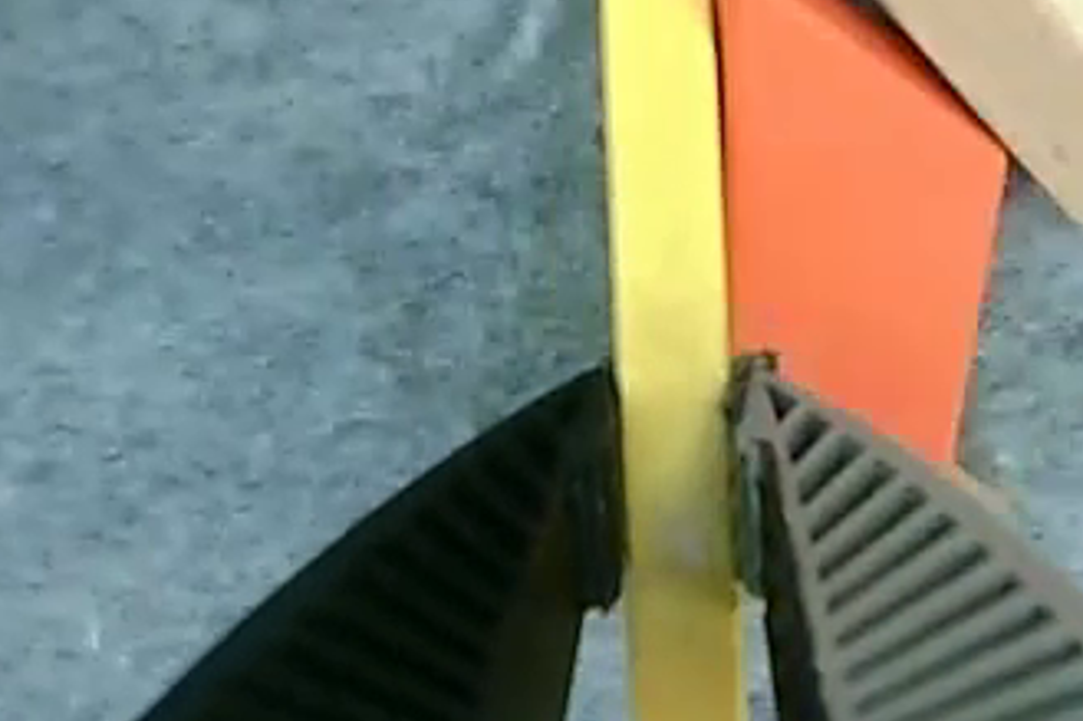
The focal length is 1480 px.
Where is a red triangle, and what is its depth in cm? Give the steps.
Position in the image: (864, 182)
Edges: (724, 193), (1003, 179)
Apparent size = √((1003 - 724)² + (193 - 179)²) = 279 px
Real size ≈ 2.6 cm
Distance from the camera = focal length · real size / apparent size = 1480 · 2.6 / 279 = 13.8 cm
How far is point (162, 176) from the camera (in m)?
0.13
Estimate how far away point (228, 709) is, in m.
0.09
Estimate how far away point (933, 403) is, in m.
0.15
